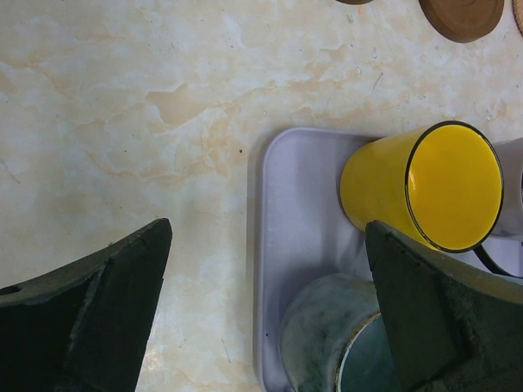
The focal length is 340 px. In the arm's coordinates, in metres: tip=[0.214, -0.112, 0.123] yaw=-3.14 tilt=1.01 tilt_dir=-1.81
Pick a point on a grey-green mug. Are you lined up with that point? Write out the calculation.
Grey-green mug: pixel (318, 340)
Where the gripper would land, going straight down: (218, 224)
Error right in the picture ≈ 0.047 m
Error up in the picture ≈ -0.068 m
Picture right, in the arm's axes = (cos(yaw), sin(yaw)) = (cos(-3.14), sin(-3.14)) = (-1.000, -0.002)
Picture up, in the arm's axes = (-sin(yaw), cos(yaw)) = (0.002, -1.000)
Move = error right × picture right + error up × picture up = 0.047 × (-1.000, -0.002) + (-0.068) × (0.002, -1.000) = (-0.047, 0.068) m
New position = tip + move = (0.214, -0.112) + (-0.047, 0.068) = (0.167, -0.044) m
Length of the move = √((-0.047)² + 0.068²) = 0.083 m
Lined up (within 0.02 m)? 0.083 ≥ 0.02, so no
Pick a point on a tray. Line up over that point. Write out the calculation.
Tray: pixel (288, 202)
Where the gripper would land, going straight down: (218, 224)
Error right in the picture ≈ 0.055 m
Error up in the picture ≈ 0.017 m
Picture right, in the arm's axes = (cos(yaw), sin(yaw)) = (cos(-3.14), sin(-3.14)) = (-1.000, -0.002)
Picture up, in the arm's axes = (-sin(yaw), cos(yaw)) = (0.002, -1.000)
Move = error right × picture right + error up × picture up = 0.055 × (-1.000, -0.002) + 0.017 × (0.002, -1.000) = (-0.055, -0.017) m
New position = tip + move = (0.214, -0.112) + (-0.055, -0.017) = (0.159, -0.129) m
Length of the move = √((-0.055)² + (-0.017)²) = 0.058 m
Lined up before the move (within 0.02 m)? 0.058 ≥ 0.02, so no
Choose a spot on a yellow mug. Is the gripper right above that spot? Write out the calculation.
Yellow mug: pixel (443, 185)
Where the gripper would land, going straight down: (218, 224)
Error right in the picture ≈ 0.176 m
Error up in the picture ≈ 0.031 m
Picture right, in the arm's axes = (cos(yaw), sin(yaw)) = (cos(-3.14), sin(-3.14)) = (-1.000, -0.002)
Picture up, in the arm's axes = (-sin(yaw), cos(yaw)) = (0.002, -1.000)
Move = error right × picture right + error up × picture up = 0.176 × (-1.000, -0.002) + 0.031 × (0.002, -1.000) = (-0.176, -0.031) m
New position = tip + move = (0.214, -0.112) + (-0.176, -0.031) = (0.038, -0.143) m
Length of the move = √((-0.176)² + (-0.031)²) = 0.179 m
Lined up (within 0.02 m)? 0.179 ≥ 0.02, so no
